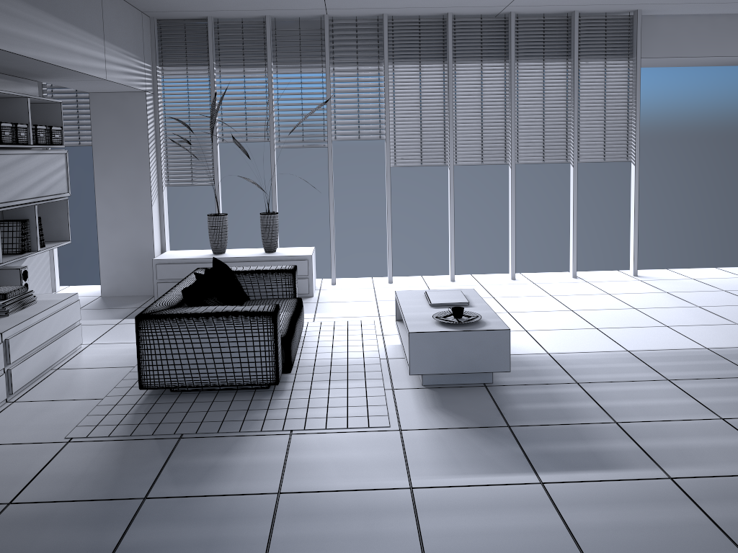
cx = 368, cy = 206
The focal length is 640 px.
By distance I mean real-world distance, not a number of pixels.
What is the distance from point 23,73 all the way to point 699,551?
5.43 metres

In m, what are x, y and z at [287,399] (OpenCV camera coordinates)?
(-0.51, 1.21, 3.96)

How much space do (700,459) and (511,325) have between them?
7.97ft

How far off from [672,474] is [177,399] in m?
2.82

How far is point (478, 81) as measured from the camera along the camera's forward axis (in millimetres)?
7290

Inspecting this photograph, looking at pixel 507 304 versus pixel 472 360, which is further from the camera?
pixel 507 304

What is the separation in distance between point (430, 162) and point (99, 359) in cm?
410

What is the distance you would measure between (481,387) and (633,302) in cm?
283

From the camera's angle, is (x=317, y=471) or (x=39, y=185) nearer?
(x=317, y=471)

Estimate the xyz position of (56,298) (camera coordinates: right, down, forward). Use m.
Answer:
(-2.43, 0.72, 4.93)

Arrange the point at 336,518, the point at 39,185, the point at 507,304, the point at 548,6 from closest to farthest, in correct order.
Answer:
1. the point at 336,518
2. the point at 39,185
3. the point at 507,304
4. the point at 548,6

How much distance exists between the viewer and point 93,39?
5.42m

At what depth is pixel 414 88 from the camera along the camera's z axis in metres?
7.28

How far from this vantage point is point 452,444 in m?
3.33

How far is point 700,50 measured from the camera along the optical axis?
7558mm

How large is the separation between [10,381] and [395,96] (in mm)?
4764

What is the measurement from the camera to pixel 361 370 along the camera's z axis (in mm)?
4461

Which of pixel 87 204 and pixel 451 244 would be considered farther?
pixel 87 204

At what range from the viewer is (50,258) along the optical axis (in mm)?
7231

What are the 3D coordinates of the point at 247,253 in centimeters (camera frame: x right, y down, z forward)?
(-132, 52, 689)

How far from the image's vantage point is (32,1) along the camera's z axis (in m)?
4.39

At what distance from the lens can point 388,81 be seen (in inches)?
281

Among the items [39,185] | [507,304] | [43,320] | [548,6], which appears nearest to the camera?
[43,320]
